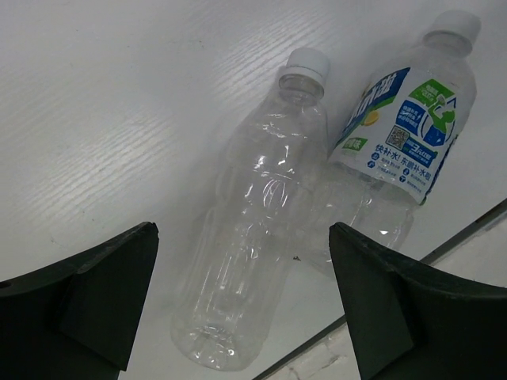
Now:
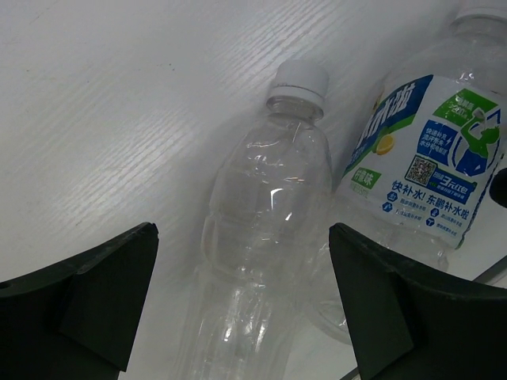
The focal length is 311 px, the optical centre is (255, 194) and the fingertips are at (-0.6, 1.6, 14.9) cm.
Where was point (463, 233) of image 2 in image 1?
[426, 193]
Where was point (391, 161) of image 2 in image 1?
[376, 130]
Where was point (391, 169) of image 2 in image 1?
[375, 136]
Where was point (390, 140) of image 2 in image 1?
[375, 114]
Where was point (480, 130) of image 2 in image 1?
[441, 111]
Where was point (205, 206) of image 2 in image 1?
[220, 163]
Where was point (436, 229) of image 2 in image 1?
[407, 186]
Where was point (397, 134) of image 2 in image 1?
[381, 110]
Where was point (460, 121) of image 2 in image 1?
[428, 103]
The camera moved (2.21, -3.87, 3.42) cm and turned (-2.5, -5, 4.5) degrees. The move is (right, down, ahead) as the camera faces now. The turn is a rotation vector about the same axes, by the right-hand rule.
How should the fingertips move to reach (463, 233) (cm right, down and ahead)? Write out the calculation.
Same point in image 1: (426, 193)
Lens distortion: small
Corrected for the turn = (426, 193) rotated by (2.5, 5, -4.5) degrees = (462, 164)
Parallax in y = 164 − 233 = -69 px
Pixels from centre = 164 − 194 = -30 px
Depth = (focal length × move down − pixels from centre × move ahead) ÷ parallax = (311 × (-3.87) − (-30) × 3.42) ÷ (-69) = (-1203.57 − (-102.6)) ÷ (-69) = -1100.97 ÷ (-69) = 16.0 cm
Right of the camera ≈ 10.9 cm
Down from the camera ≈ 2.0 cm
From the fingertips = (right, down, depth) − fingertips = (10.9, 2.0, 16.0) − (-0.6, 1.6, 14.9) = (11.5, 0.4, 1.1) cm
If I closed now, would that point be between the fingertips? no
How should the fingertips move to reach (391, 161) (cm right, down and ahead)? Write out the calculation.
Same point in image 1: (376, 130)
Lens distortion: small
Corrected for the turn = (376, 130) rotated by (2.5, 5, -4.5) degrees = (404, 102)
Parallax in y = 102 − 161 = -59 px
Pixels from centre = 102 − 194 = -92 px
Depth = (focal length × move down − pixels from centre × move ahead) ÷ parallax = (311 × (-3.87) − (-92) × 3.42) ÷ (-59) = (-1203.57 − (-314.64)) ÷ (-59) = -888.93 ÷ (-59) = 15.1 cm
Right of the camera = (x − centre x) × depth ÷ focal length = (391 − 255) × 15.1 ÷ 311 = 6.6 cm
Down from the camera = (y − centre y) × depth ÷ focal length = (161 − 194) × 15.1 ÷ 311 = -1.6 cm
From the fingertips = (right, down, depth) − fingertips = (6.6, -1.6, 15.1) − (-0.6, 1.6, 14.9) = (7.2, -3.2, 0.2) cm
If I closed now, would that point be between the fingertips? no
